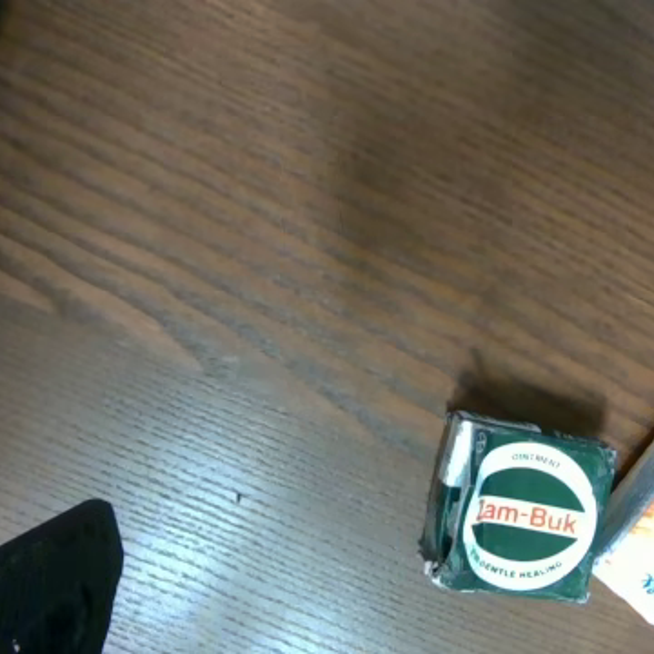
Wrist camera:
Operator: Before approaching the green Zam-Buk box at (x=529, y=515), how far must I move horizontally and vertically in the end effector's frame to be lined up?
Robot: It's 1.9 inches right and 3.3 inches down in the gripper's frame.
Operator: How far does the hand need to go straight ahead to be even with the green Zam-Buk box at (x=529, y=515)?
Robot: Something like 3.6 inches.
